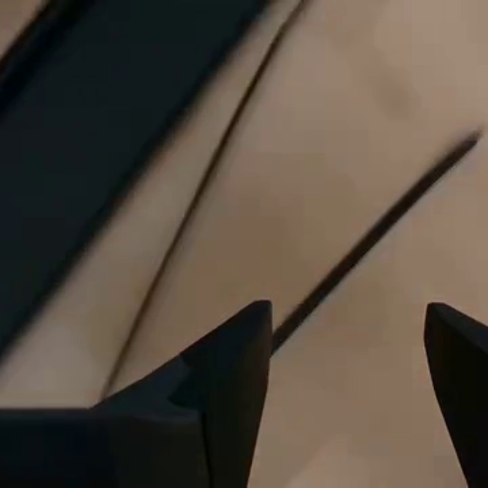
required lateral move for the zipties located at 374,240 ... right
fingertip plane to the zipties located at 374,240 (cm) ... 5.8
